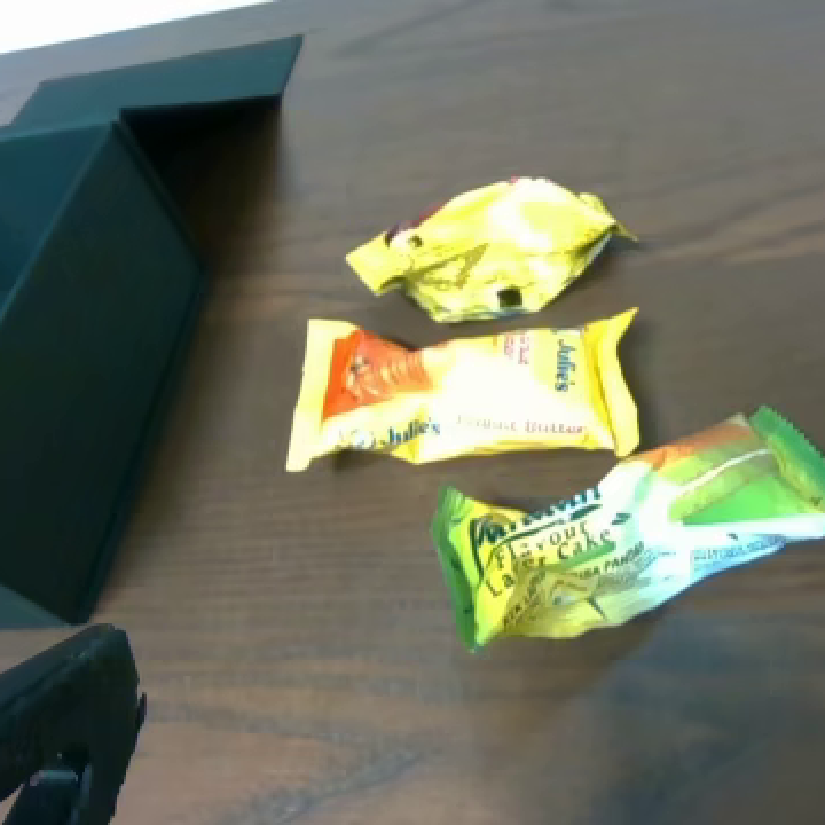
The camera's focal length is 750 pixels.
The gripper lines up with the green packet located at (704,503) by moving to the right.
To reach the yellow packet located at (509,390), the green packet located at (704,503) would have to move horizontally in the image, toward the left.
